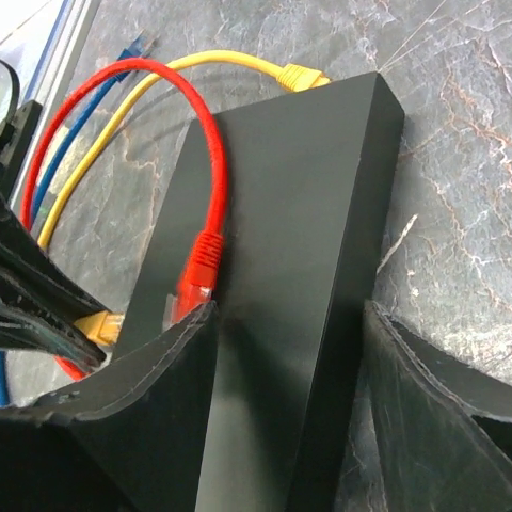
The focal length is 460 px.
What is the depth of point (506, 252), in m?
0.137
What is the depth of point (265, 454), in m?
0.130
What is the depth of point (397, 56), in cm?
19.3
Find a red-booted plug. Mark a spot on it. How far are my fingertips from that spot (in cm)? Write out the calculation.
Where the fingertips would meet: pixel (289, 310), depth ≈ 14.9 cm
Red-booted plug: pixel (196, 283), depth ≈ 15.8 cm
Ahead = object depth - fingertip depth = 15.8 - 14.9 = 0.9 cm
Right of the fingertips ≈ -3.2 cm
Down from the fingertips ≈ -0.8 cm
Total distance = √(ahead² + right² + down²) = √(0.9² + (-3.2)² + (-0.8)²) = 3.4 cm
